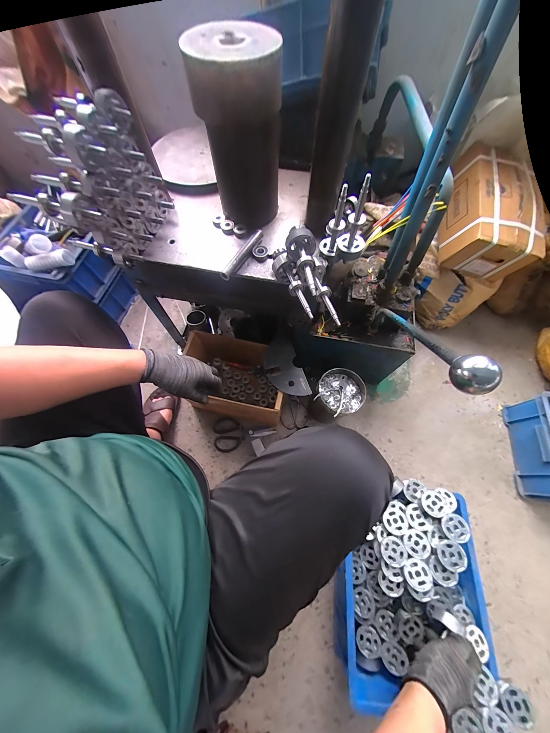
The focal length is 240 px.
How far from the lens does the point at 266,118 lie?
39.8 cm

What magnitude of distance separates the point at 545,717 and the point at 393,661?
418 millimetres

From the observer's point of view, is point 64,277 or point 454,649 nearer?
point 454,649

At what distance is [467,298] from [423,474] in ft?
2.056

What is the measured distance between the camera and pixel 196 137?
0.640 metres

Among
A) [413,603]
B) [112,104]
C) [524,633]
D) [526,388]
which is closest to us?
[112,104]

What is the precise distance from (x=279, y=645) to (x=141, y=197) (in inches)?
42.59

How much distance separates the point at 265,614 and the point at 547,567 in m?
0.909

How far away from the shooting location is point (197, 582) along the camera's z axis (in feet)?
0.892

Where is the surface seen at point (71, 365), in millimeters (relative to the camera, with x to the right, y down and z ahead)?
(-311, -1, 371)

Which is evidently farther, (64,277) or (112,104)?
(64,277)

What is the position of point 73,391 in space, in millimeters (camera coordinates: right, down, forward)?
(-317, 40, 382)

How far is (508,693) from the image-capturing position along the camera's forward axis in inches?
17.83

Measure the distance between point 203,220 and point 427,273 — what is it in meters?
0.781

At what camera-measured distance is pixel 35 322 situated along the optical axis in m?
0.432

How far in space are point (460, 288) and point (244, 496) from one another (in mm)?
958

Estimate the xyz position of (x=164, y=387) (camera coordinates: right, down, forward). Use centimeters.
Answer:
(-20.8, 3.9, 45.4)

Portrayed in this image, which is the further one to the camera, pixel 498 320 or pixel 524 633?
pixel 498 320

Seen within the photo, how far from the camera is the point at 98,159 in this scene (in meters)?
0.379

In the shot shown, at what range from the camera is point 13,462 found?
0.838 ft

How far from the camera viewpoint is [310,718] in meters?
0.582

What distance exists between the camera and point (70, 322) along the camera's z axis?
46.2 centimetres

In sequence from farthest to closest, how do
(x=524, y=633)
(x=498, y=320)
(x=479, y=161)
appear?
1. (x=498, y=320)
2. (x=479, y=161)
3. (x=524, y=633)
